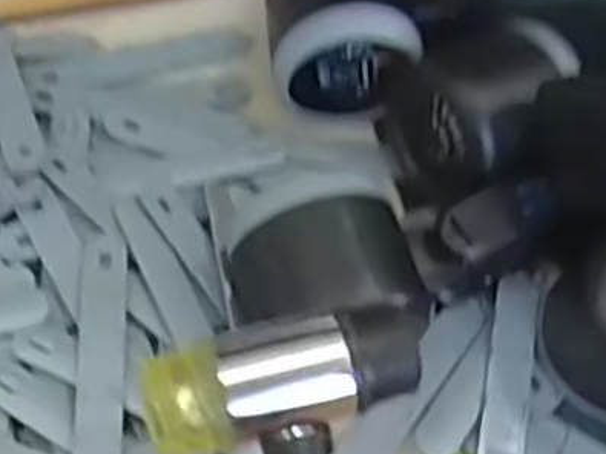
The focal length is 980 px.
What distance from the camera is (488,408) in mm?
331

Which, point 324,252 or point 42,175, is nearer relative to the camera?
point 324,252

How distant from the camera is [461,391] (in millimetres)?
336

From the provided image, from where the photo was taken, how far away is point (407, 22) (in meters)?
0.371

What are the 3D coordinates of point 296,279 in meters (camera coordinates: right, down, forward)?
(-0.002, 0.018, 0.325)

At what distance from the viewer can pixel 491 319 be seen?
0.351m

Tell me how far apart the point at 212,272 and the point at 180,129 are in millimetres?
70

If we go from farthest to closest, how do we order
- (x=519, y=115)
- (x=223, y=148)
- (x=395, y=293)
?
(x=223, y=148) > (x=519, y=115) > (x=395, y=293)

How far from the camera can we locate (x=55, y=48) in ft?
1.339

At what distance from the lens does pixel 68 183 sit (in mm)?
358

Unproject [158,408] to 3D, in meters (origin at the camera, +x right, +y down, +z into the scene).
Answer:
(-0.031, 0.039, 0.207)

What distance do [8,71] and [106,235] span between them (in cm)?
9.0

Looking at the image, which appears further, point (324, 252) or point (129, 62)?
point (129, 62)

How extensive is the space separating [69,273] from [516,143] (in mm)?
163

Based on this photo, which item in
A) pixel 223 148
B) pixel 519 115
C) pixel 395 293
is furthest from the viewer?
pixel 223 148

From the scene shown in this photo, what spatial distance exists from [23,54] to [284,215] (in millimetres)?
150

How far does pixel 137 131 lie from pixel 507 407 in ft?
0.569

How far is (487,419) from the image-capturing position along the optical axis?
329 millimetres

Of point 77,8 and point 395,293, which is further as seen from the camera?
point 77,8

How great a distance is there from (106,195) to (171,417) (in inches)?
6.61

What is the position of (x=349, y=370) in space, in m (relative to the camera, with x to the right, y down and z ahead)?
(0.010, 0.031, 0.211)

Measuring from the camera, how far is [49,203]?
0.354m

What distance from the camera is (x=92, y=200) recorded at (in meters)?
0.357
